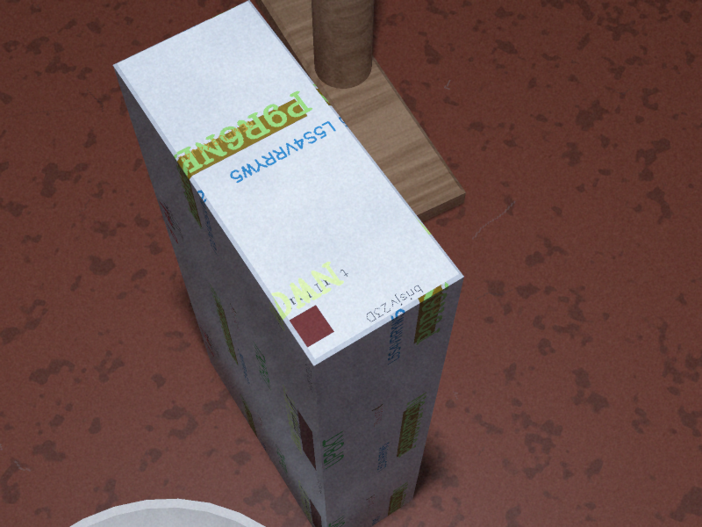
the box at (296,263) distance to camera ... 0.199 meters
further back: the point at (563,70) or the point at (168,173) ... the point at (563,70)
the point at (275,457) depth (from camera) ... 0.346 meters
the point at (307,436) depth value ... 0.248 meters
the point at (297,16) observed depth ... 0.448 meters
the point at (408,244) distance from lens ... 0.201 meters
